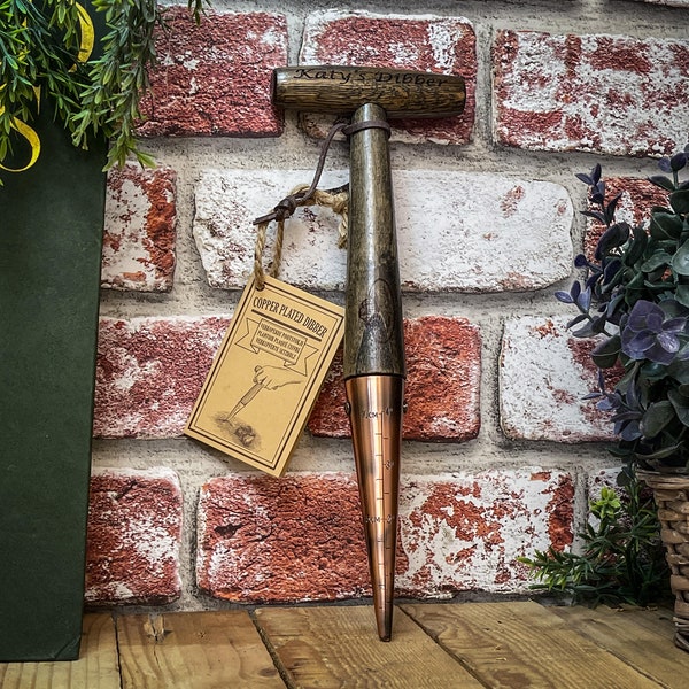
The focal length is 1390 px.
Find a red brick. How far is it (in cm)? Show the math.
Location: (331, 534)
Opposite edges: (200, 544), (568, 520)
Span in the image = sqrt((568 - 200)^2 + (544 - 520)^2) = 369 px
Real span ≈ 18.8 cm
Depth = focal length * real span / span in the image = 1390 * 18.8 / 369 = 70.8 cm
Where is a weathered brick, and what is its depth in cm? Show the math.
Location: (427, 232)
Opposite edges: (196, 225), (568, 235)
Span in the image = sqrt((568 - 196)^2 + (235 - 225)^2) = 372 px
Real span ≈ 19.4 cm
Depth = focal length * real span / span in the image = 1390 * 19.4 / 372 = 72.5 cm
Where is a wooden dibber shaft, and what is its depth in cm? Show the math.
Location: (374, 281)
Opposite edges: (365, 70), (384, 640)
Span in the image = sqrt((384 - 365)^2 + (640 - 70)^2) = 570 px
Real span ≈ 27.7 cm
Depth = focal length * real span / span in the image = 1390 * 27.7 / 570 = 67.5 cm
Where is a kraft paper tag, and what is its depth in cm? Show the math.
Location: (268, 373)
Opposite edges: (233, 456), (302, 291)
Span in the image = sqrt((302 - 233)^2 + (456 - 291)^2) = 179 px
Real span ≈ 9.0 cm
Depth = focal length * real span / span in the image = 1390 * 9.0 / 179 = 69.9 cm
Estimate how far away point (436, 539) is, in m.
0.714
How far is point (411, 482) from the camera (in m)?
0.714
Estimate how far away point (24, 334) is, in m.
0.636
